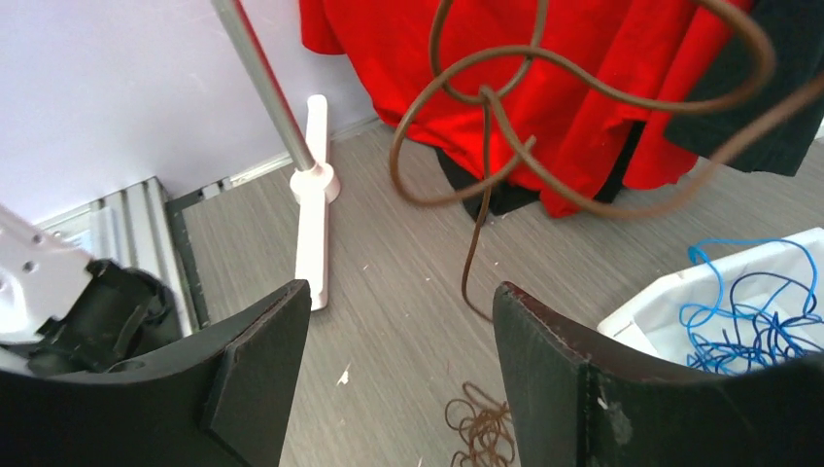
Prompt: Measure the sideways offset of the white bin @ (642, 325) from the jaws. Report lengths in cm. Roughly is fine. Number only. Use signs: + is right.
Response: 20

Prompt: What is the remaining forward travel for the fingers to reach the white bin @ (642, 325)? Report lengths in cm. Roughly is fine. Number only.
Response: 9

